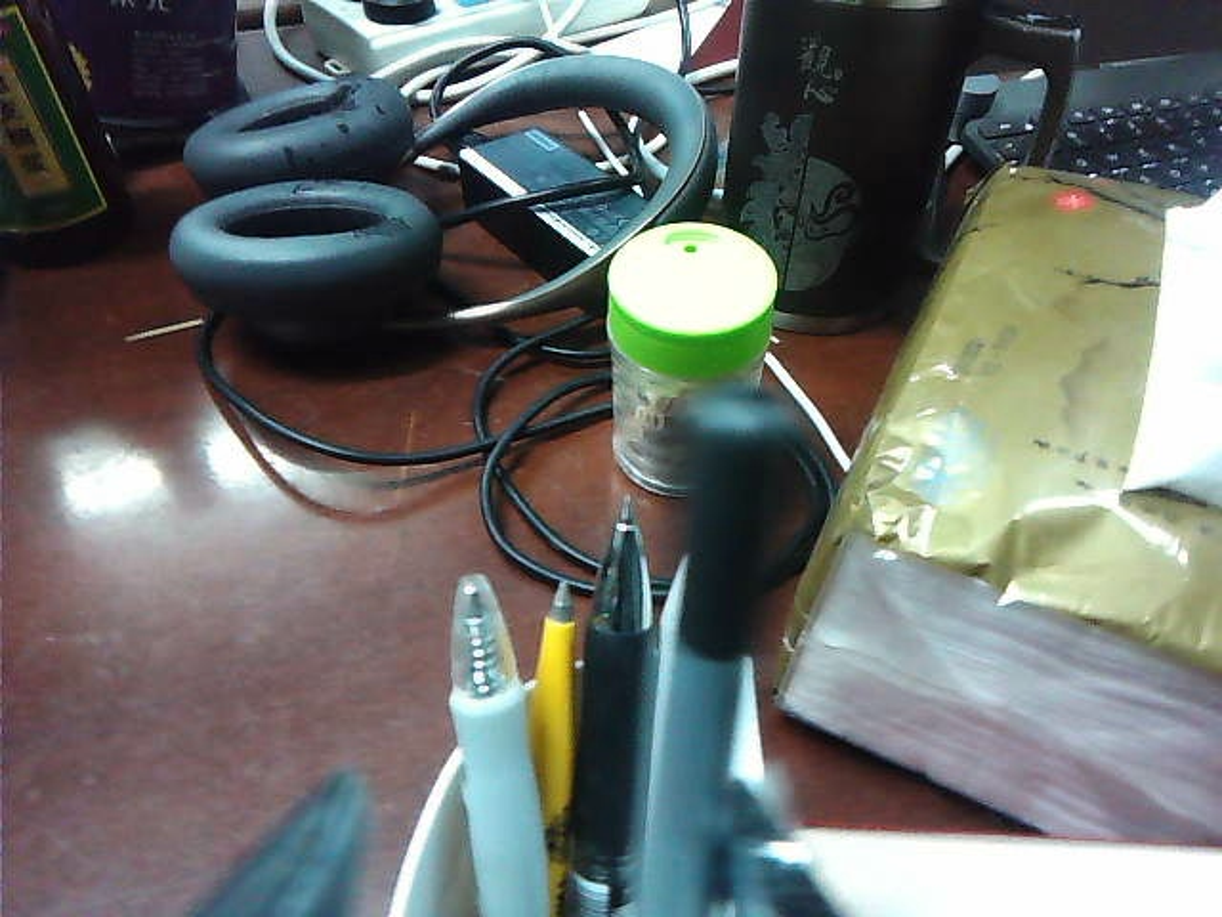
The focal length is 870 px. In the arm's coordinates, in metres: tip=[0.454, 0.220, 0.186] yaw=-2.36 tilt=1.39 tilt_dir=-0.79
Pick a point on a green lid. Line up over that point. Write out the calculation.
Green lid: at (688, 352)
Where the gripper would land: below the image
Error right in the image ≈ 0.024 m
Error up in the image ≈ 0.158 m
Image right, in the arm's axes = (cos(yaw), sin(yaw)) = (cos(-2.36), sin(-2.36)) = (-0.710, -0.704)
Image up, in the arm's axes = (-sin(yaw), cos(yaw)) = (0.704, -0.710)
Move = error right × image right + error up × image up = 0.024 × (-0.710, -0.704) + 0.158 × (0.704, -0.710) = (0.094, -0.129) m
New position = tip + move = (0.454, 0.220) + (0.094, -0.129) = (0.548, 0.091) m
Distance to move = √(0.094² + (-0.129)²) = 0.160 m
Lined up before moving (within 0.02 m)? 0.160 ≥ 0.02, so no
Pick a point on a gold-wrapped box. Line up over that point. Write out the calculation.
Gold-wrapped box: at (1032, 440)
Where the gripper would land: below the image
Error right in the image ≈ 0.097 m
Error up in the image ≈ 0.101 m
Image right, in the arm's axes = (cos(yaw), sin(yaw)) = (cos(-2.36), sin(-2.36)) = (-0.710, -0.704)
Image up, in the arm's axes = (-sin(yaw), cos(yaw)) = (0.704, -0.710)
Move = error right × image right + error up × image up = 0.097 × (-0.710, -0.704) + 0.101 × (0.704, -0.710) = (0.002, -0.140) m
New position = tip + move = (0.454, 0.220) + (0.002, -0.140) = (0.456, 0.080) m
Distance to move = √(0.002² + (-0.140)²) = 0.140 m
Lined up before moving (within 0.02 m)? 0.140 ≥ 0.02, so no
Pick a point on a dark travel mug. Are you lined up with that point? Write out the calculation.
Dark travel mug: at (842, 151)
Where the gripper would land: below the image
Error right in the image ≈ 0.082 m
Error up in the image ≈ 0.259 m
Image right, in the arm's axes = (cos(yaw), sin(yaw)) = (cos(-2.36), sin(-2.36)) = (-0.710, -0.704)
Image up, in the arm's axes = (-sin(yaw), cos(yaw)) = (0.704, -0.710)
Move = error right × image right + error up × image up = 0.082 × (-0.710, -0.704) + 0.259 × (0.704, -0.710) = (0.124, -0.242) m
New position = tip + move = (0.454, 0.220) + (0.124, -0.242) = (0.578, -0.022) m
Distance to move = √(0.124² + (-0.242)²) = 0.272 m
Lined up (within 0.02 m)? 0.272 ≥ 0.02, so no
